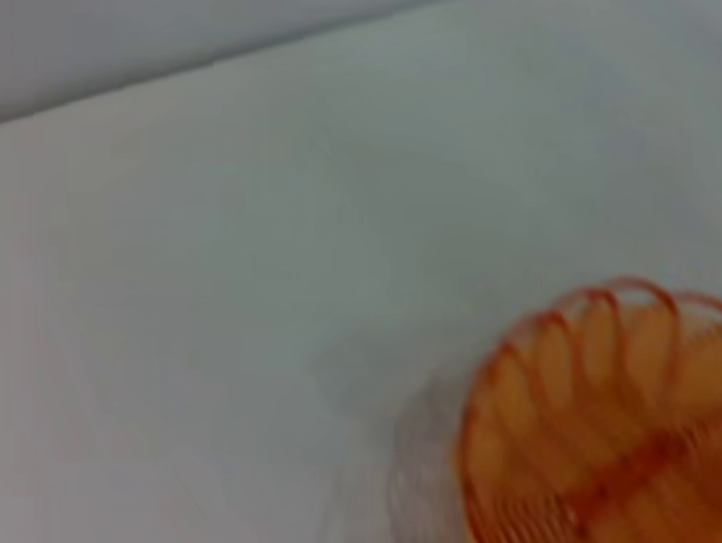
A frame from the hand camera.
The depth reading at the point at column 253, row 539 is 29.7 cm.
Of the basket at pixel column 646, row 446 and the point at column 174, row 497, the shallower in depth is the point at column 174, row 497.
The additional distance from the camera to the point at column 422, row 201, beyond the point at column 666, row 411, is 6.3 cm.
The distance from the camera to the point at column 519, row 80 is 52.0 cm.
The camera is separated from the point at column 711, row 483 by 34.6 cm.
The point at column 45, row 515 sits 28.3 cm from the camera.
